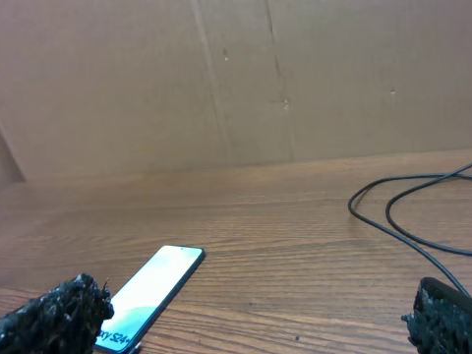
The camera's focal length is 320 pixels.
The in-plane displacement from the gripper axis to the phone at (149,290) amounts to 13 cm to the left and 21 cm down.
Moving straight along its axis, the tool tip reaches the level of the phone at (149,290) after 21 cm.
